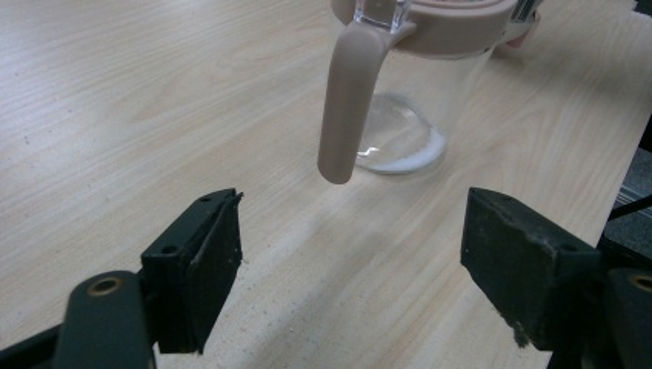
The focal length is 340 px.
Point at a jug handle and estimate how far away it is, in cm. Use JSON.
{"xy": [365, 42], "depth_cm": 11.2}
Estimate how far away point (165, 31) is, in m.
0.27
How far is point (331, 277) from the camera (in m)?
0.15
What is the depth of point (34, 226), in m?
0.15
